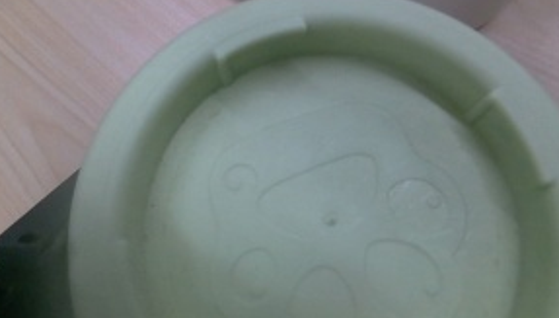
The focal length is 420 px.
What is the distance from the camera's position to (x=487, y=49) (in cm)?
7.0

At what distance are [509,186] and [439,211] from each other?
0.041ft

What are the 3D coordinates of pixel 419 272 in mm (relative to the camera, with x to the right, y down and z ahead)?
(21, 17, 65)

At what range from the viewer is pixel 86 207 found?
0.063 meters

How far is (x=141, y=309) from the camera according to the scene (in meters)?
0.061

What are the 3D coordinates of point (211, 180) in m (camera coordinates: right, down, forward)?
(-0.011, 0.003, 0.068)

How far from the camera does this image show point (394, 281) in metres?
0.064

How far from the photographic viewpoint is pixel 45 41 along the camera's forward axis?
18.6cm

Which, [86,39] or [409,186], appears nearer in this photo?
[409,186]

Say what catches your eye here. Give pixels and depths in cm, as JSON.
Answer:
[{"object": "pale green cup", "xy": [334, 196], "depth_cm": 6.7}]

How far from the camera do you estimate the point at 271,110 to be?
2.82 inches

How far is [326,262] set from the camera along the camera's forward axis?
0.065 m

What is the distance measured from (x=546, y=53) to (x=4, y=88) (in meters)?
0.227

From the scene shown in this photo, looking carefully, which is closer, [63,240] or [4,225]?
[63,240]

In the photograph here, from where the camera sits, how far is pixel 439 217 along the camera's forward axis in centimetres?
6.7

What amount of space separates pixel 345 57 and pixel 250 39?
0.017 meters

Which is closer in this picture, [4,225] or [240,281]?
[240,281]

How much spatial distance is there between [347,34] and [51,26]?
0.169 m
